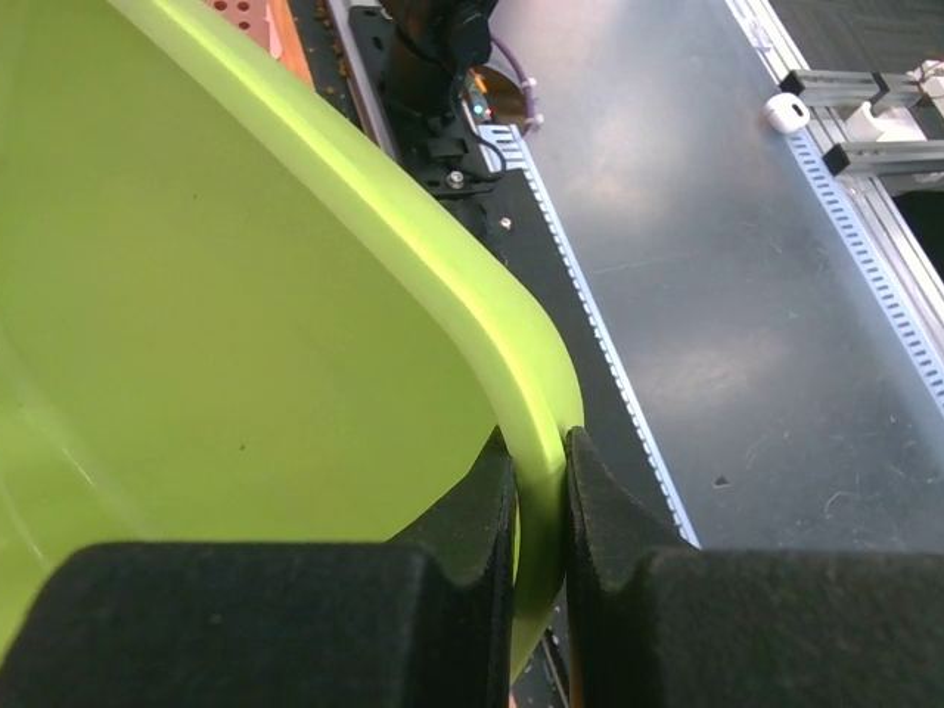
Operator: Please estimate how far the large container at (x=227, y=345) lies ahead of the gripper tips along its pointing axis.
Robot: 2.0 in
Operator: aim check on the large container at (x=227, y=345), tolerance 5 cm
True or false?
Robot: false
